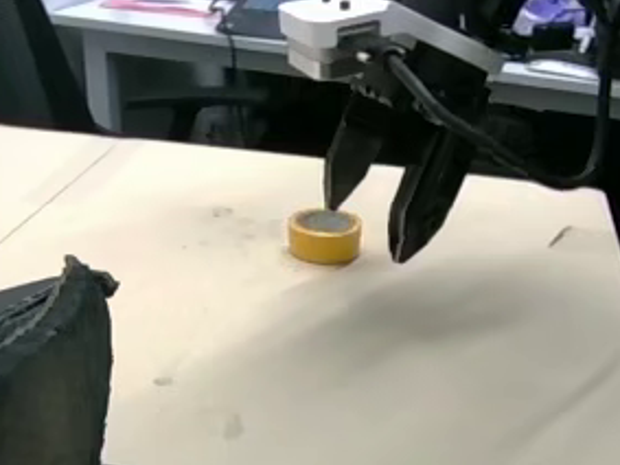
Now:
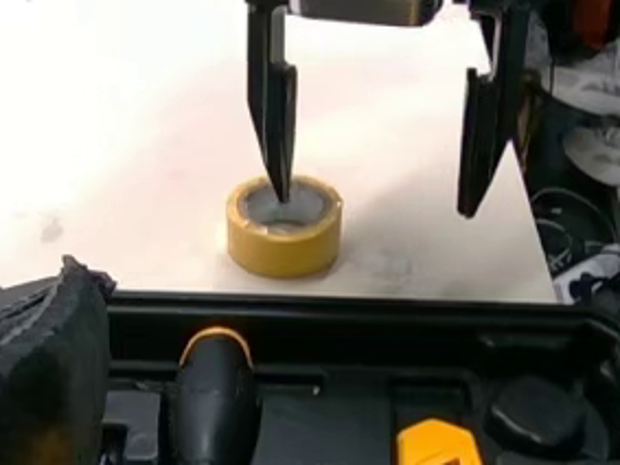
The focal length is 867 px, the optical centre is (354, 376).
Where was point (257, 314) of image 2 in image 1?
out of view
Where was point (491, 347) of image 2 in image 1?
out of view
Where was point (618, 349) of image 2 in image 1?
out of view
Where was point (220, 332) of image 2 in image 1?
out of view
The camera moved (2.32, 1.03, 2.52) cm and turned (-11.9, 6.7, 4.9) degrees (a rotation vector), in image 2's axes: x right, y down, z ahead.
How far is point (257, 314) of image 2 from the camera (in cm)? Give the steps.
In image 1: out of view, so can't triangulate
Depth by eye: about 27.3 cm
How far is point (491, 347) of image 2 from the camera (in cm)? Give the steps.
In image 1: out of view, so can't triangulate
Depth by eye: about 27.6 cm
